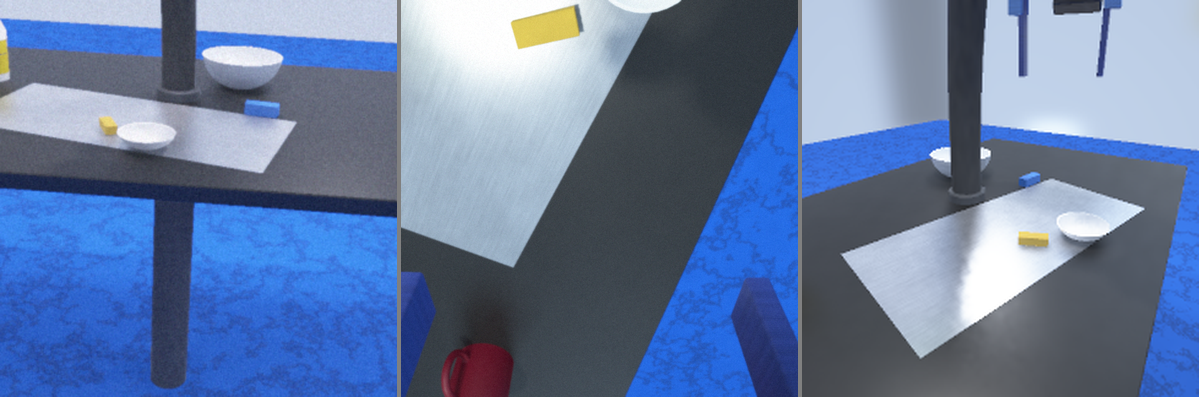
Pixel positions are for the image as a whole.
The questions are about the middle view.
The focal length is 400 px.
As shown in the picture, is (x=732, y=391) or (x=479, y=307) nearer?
(x=479, y=307)

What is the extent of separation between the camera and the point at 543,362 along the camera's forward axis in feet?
1.908

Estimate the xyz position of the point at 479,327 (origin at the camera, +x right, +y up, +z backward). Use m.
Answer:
(-0.161, -0.174, -0.538)

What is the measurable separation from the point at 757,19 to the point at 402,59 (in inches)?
12.12

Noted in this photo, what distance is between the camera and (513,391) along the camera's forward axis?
618mm

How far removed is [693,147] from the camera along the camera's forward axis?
0.406 meters

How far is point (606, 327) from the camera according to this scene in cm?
54.6

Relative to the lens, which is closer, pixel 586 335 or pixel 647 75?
pixel 647 75

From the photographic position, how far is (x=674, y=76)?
36.7 centimetres

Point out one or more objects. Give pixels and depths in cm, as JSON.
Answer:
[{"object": "mug", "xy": [477, 372], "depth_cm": 51.8}, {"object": "block", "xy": [545, 27], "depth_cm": 32.4}]

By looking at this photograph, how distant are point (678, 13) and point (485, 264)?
1.113 feet

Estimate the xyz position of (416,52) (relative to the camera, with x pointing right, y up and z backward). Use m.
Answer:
(-0.159, 0.128, -0.345)

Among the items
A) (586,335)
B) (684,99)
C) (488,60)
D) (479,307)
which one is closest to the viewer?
(488,60)

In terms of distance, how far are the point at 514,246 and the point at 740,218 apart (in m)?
1.062

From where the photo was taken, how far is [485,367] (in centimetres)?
52.5

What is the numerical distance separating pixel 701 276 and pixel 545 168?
120.9cm

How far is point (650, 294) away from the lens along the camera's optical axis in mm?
515

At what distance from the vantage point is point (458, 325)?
0.535 metres
